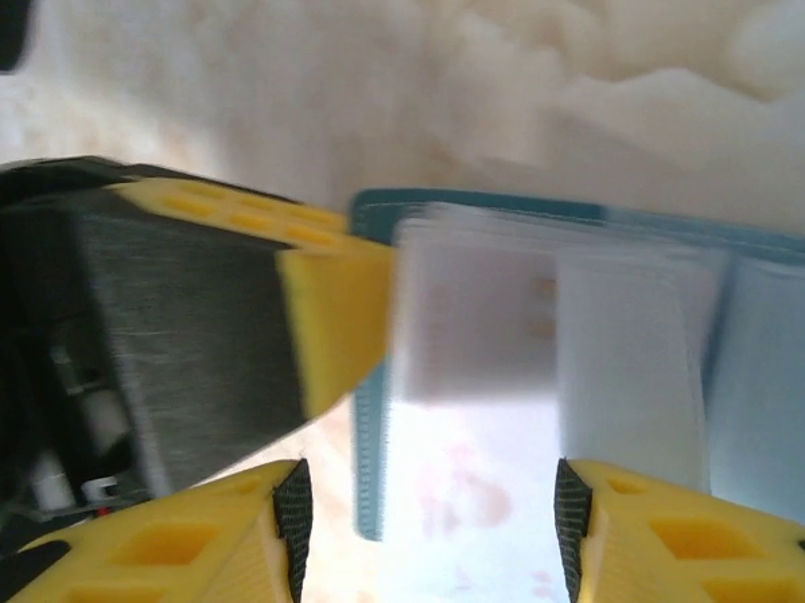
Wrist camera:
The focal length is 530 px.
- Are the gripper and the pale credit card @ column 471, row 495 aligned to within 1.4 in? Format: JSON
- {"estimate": true}
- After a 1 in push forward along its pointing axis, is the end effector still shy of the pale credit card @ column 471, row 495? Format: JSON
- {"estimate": false}
